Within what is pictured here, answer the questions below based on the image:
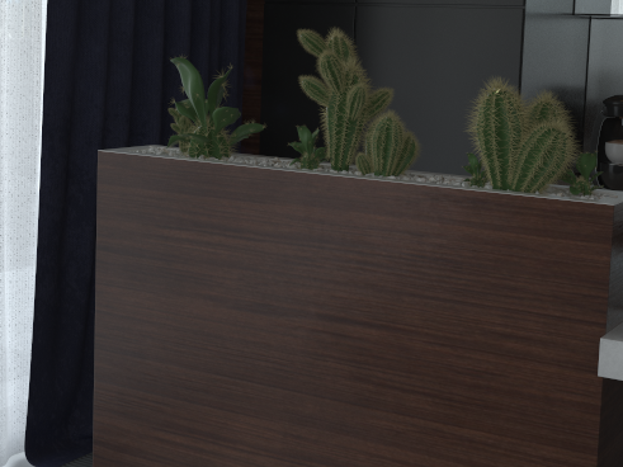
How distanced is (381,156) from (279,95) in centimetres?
187

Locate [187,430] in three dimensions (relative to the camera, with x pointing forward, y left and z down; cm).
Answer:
(220, 24, 38)

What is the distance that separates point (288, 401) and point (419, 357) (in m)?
0.29

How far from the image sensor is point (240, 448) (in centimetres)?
214

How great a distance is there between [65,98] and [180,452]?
124 centimetres

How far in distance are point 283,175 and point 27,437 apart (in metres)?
1.52

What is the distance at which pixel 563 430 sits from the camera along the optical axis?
1.81 m

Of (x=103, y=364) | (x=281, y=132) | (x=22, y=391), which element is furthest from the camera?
(x=281, y=132)

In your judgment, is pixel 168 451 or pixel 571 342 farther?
pixel 168 451

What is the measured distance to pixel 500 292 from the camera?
6.00ft

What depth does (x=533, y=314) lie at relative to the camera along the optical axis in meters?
1.81

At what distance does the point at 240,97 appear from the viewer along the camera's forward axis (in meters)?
3.86

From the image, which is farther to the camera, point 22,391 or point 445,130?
point 445,130

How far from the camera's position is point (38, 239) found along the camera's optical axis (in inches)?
121

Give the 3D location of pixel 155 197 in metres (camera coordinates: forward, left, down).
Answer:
(2.17, 0.30, -0.07)

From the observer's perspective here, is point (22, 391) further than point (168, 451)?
Yes

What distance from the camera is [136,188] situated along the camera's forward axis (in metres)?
2.19

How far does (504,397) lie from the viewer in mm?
1850

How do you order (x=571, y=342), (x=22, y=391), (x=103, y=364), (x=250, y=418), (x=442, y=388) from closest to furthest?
(x=571, y=342) → (x=442, y=388) → (x=250, y=418) → (x=103, y=364) → (x=22, y=391)

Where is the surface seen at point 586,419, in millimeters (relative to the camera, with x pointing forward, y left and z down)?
(1782, -435, 293)

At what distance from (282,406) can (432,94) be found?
1.66m

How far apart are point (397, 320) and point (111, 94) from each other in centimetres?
162

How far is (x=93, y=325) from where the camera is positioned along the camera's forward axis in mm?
3342
